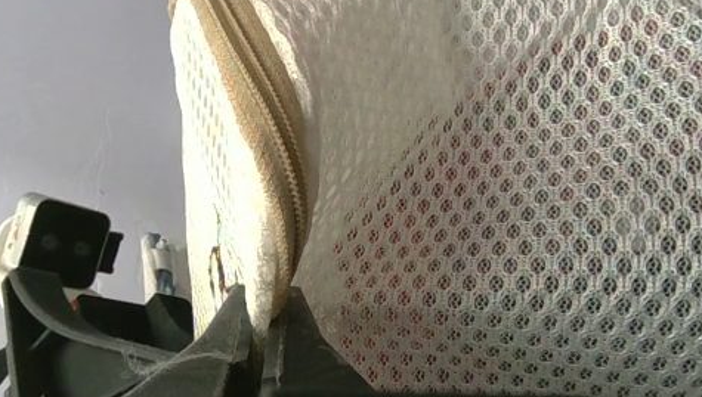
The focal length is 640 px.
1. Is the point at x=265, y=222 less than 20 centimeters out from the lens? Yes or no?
Yes
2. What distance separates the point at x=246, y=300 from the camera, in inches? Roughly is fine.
5 inches
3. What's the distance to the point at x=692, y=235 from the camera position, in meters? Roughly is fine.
0.14 meters
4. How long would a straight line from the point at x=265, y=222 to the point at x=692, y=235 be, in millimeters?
91 millimeters
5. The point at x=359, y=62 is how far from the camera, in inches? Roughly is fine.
5 inches
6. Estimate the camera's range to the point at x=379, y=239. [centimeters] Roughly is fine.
15 centimeters
